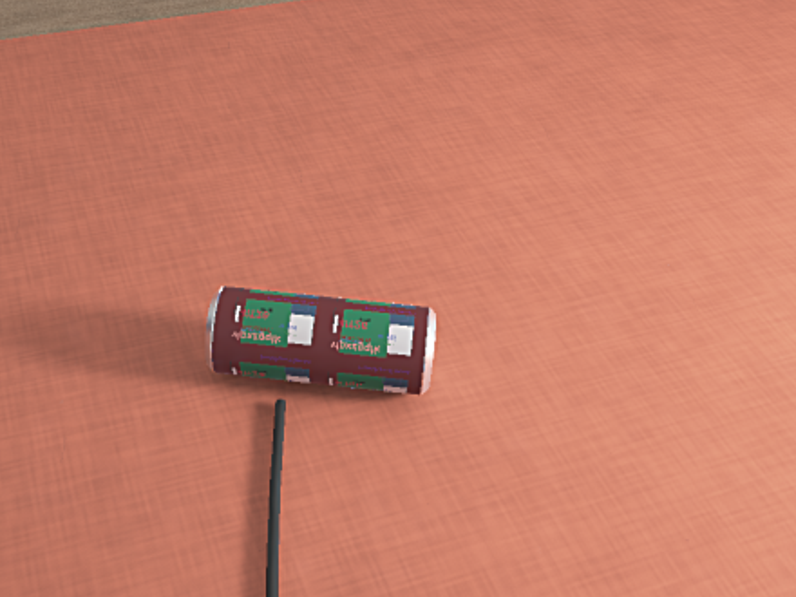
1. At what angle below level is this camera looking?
approx. 42 deg
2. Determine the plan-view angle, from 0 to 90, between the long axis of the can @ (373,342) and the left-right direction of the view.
approx. 4 deg
